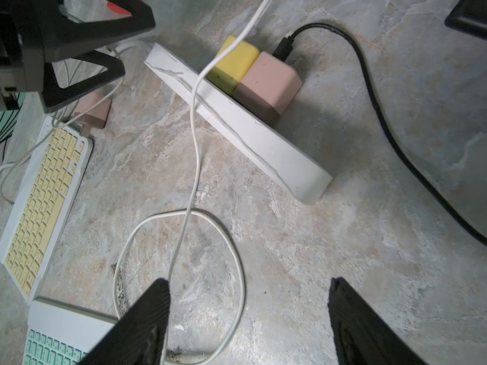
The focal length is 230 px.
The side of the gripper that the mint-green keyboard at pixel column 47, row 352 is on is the left.
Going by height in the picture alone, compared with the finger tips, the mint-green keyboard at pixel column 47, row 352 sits lower.
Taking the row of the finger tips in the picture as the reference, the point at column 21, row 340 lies below it.
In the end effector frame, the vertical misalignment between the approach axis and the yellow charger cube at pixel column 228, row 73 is 5.9 centimeters up.
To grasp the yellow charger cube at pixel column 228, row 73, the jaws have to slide left.
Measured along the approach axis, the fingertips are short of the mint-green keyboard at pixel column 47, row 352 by 10.1 centimeters.
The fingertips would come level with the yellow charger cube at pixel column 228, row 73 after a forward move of 15.7 centimeters.
